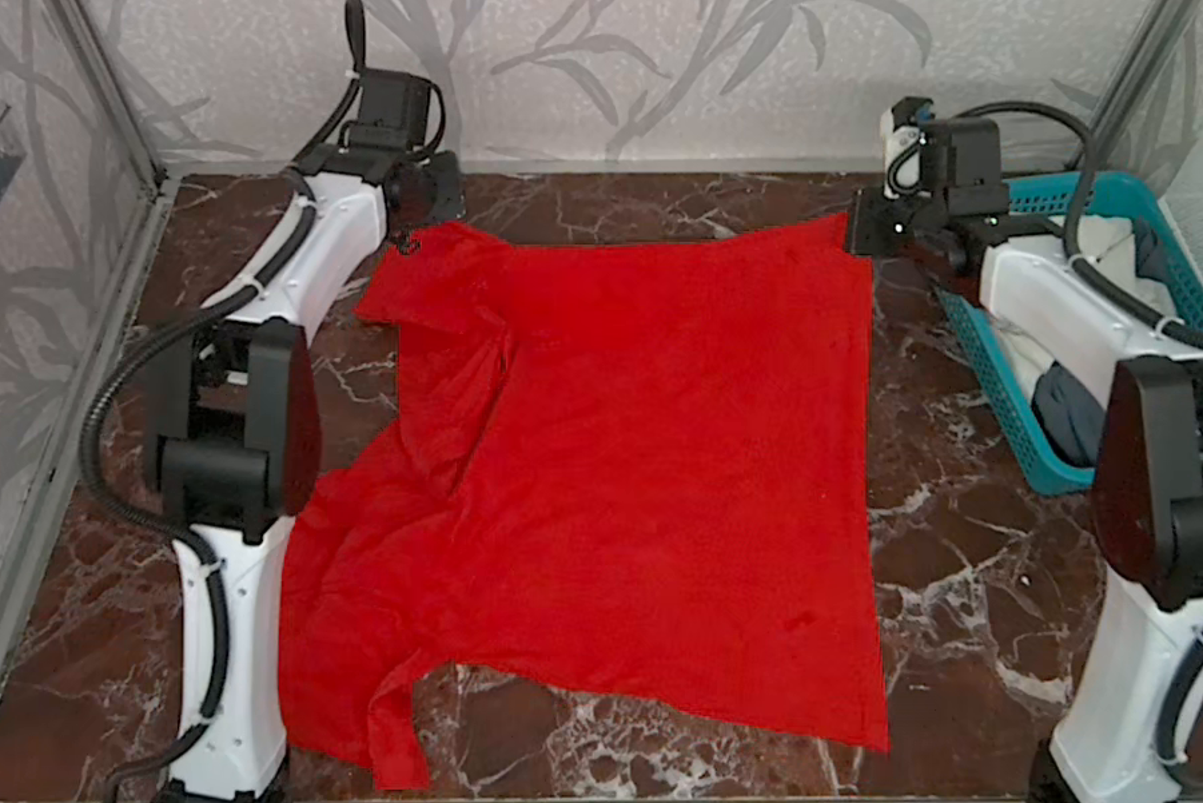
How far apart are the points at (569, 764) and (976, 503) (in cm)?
46.1
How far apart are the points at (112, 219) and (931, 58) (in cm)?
101.9
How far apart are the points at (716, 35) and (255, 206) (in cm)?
59.8
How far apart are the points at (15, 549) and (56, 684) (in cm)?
18.4
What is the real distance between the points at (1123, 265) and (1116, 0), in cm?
31.6
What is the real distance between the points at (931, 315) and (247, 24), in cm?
84.3
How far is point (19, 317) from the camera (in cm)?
102.1
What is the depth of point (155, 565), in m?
0.913
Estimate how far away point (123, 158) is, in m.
1.229
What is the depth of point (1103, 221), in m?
1.057
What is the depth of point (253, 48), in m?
1.147
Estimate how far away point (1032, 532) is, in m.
0.938
